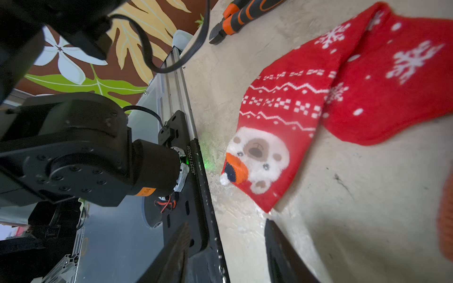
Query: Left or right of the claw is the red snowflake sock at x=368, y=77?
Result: right
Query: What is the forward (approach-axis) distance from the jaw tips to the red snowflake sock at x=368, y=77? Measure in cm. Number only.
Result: 5.4
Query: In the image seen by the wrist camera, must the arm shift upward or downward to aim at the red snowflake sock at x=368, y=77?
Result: up
